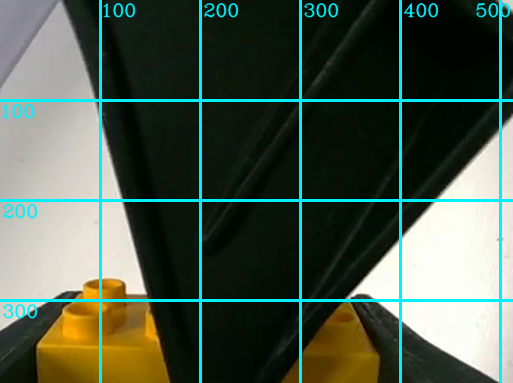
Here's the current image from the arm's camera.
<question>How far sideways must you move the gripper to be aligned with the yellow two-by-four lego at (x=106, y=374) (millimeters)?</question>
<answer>Left: 18 millimetres.</answer>
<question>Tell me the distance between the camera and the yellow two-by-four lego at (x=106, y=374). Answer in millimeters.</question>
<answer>109 millimetres.</answer>
